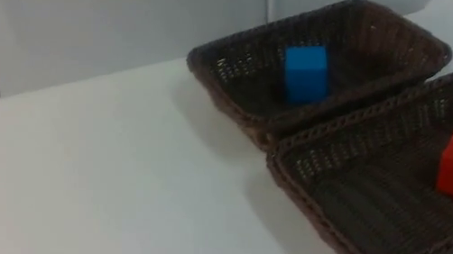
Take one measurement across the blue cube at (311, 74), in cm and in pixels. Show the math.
Physical size ≈ 4.9 cm
Edge pixels: (285, 74), (327, 74)
Size in the image = 327 - 285 = 42 px
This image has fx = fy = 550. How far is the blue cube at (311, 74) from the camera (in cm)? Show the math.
Distance from the camera = focal length × physical size / size in the image = 550 × 4.9 / 42 = 64.2 cm
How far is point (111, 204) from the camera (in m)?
0.599
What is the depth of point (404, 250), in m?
0.517
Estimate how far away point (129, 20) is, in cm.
74.9
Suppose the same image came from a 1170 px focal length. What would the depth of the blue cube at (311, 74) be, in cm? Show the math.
Distance from the camera = focal length × physical size / size in the image = 1170 × 4.9 / 42 = 136.5 cm
